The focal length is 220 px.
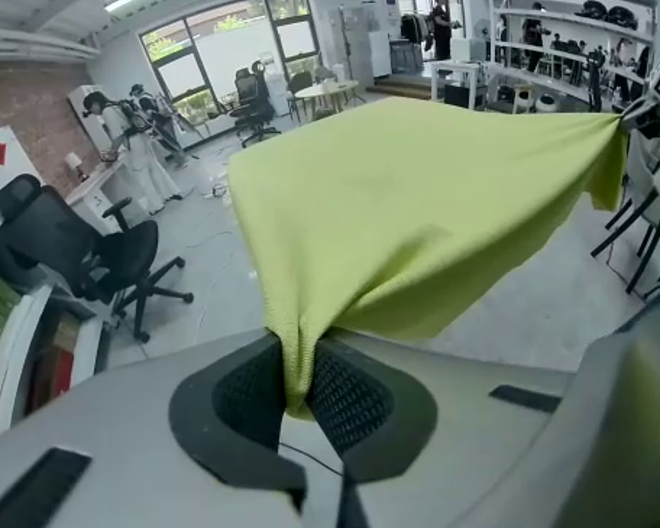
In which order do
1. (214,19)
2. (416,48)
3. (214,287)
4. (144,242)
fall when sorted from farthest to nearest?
1. (416,48)
2. (214,19)
3. (214,287)
4. (144,242)

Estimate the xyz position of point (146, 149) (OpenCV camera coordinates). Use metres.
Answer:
(-2.798, -1.655, 2.401)

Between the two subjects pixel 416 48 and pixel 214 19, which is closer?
pixel 214 19

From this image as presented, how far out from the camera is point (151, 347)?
158.7 centimetres

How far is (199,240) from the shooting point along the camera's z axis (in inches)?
93.52

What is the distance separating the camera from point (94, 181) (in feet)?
6.280

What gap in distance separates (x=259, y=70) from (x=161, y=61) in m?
3.657

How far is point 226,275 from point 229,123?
5.652m

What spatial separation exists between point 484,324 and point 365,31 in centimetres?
799.2

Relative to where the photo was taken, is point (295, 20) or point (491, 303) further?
point (295, 20)

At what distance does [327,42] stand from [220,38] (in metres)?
3.257

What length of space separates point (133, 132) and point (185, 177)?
161.3cm

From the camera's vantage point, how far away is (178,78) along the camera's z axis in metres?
3.918

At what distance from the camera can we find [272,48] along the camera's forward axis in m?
4.546

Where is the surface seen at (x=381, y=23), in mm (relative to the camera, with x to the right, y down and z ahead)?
(2041, -7543, 4620)

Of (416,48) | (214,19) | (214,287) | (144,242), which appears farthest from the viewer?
(416,48)

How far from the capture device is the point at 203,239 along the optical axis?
2.385m

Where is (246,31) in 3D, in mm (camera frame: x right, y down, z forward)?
(-2185, -6547, 3852)

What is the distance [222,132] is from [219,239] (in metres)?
5.023

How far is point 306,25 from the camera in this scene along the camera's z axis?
4457 mm

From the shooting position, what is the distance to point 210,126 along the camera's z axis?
5.025 m

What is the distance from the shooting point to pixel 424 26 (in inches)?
197.98

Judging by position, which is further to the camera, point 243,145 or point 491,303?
point 243,145
